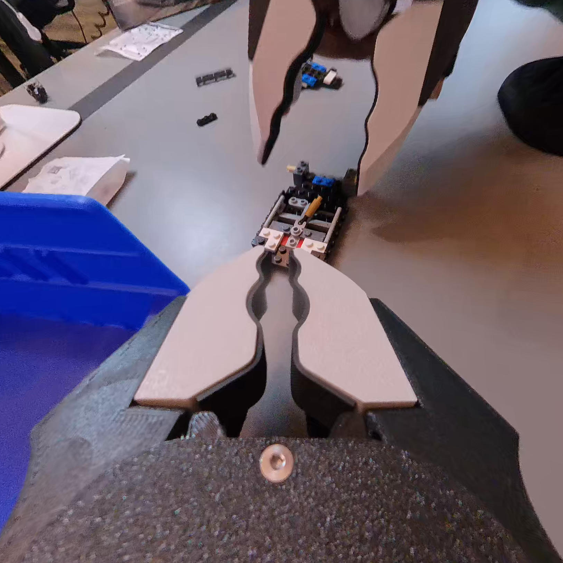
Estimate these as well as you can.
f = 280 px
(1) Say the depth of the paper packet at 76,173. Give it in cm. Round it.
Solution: Roughly 26 cm.
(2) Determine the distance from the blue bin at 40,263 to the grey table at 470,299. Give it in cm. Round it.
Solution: roughly 23 cm
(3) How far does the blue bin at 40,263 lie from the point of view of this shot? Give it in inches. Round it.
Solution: Roughly 5 in.
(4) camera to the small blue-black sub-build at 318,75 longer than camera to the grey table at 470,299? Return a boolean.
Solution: True
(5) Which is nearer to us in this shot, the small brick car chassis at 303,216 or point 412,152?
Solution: The small brick car chassis at 303,216 is closer.
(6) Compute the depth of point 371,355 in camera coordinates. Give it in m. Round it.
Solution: I'd estimate 0.07 m.
